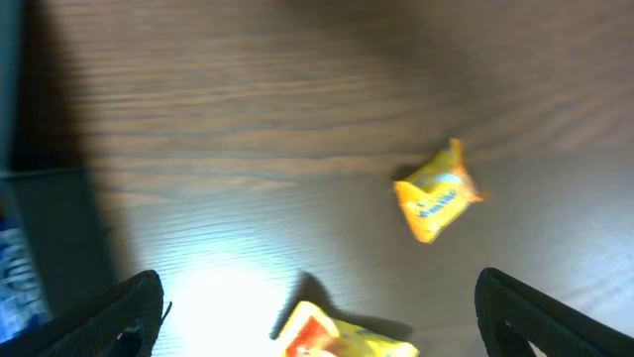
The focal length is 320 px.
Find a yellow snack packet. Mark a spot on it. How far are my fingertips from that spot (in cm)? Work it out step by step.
Where the fingertips would meet: pixel (313, 295), depth ≈ 9.5 cm
Yellow snack packet: pixel (437, 192), depth ≈ 26.9 cm
Forward = object depth - fingertip depth = 26.9 - 9.5 = 17.4 cm
Right of the fingertips ≈ 10.3 cm
Down from the fingertips ≈ -2.2 cm
Distance = sqrt(forward^2 + right^2 + down^2) = sqrt(17.4^2 + 10.3^2 + (-2.2)^2) = 20.3 cm
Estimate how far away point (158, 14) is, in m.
0.253
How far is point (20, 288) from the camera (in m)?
0.205
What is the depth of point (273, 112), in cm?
27.4
